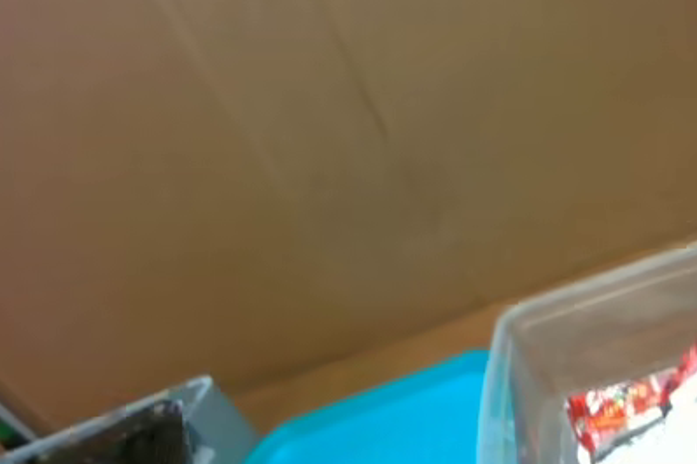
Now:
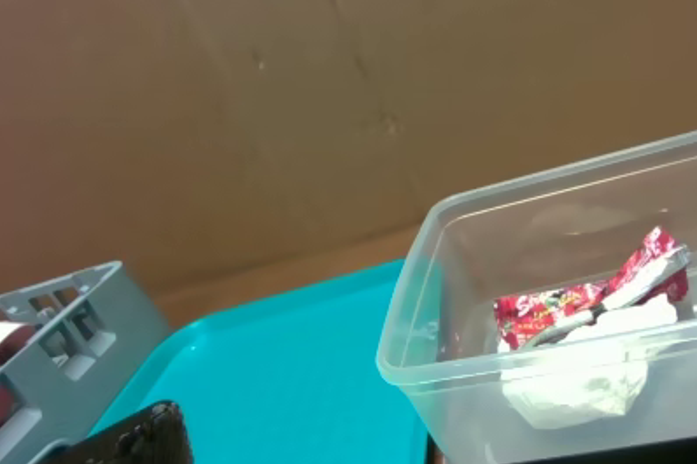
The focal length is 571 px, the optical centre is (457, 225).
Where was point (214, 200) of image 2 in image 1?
[285, 305]
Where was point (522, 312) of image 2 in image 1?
[593, 409]
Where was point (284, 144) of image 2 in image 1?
[346, 250]
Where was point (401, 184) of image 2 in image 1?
[458, 276]
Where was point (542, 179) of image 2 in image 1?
[598, 284]
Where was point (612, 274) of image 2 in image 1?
[674, 365]
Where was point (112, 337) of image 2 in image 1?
[211, 451]
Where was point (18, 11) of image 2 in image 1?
[106, 159]
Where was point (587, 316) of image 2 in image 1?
[657, 413]
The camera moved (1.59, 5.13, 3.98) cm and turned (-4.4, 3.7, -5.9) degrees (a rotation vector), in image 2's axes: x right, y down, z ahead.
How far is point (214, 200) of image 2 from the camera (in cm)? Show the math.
Same point in image 1: (285, 305)
Lens distortion: small
Without the rotation = (285, 305) rotated by (4.4, -3.7, 5.9) degrees = (240, 242)
Disparity in y = 242 - 200 = 42 px
Pixels from centre = 242 - 225 = 17 px
Depth = (focal length * move down - pixels from centre * move ahead) / disparity = (571 * 5.13 - 17 * 3.98) / 42 = (2929.23 - 67.66) / 42 = 2861.57 / 42 = 68.1 cm
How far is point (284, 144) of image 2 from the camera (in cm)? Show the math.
Same point in image 1: (346, 250)
Lens distortion: small
Without the rotation = (346, 250) rotated by (4.4, -3.7, 5.9) degrees = (307, 193)
Disparity in y = 193 - 144 = 49 px
Pixels from centre = 193 - 225 = -32 px
Depth = (focal length * move down - pixels from centre * move ahead) / disparity = (571 * 5.13 - (-32) * 3.98) / 49 = (2929.23 - (-127.36)) / 49 = 3056.59 / 49 = 62.4 cm
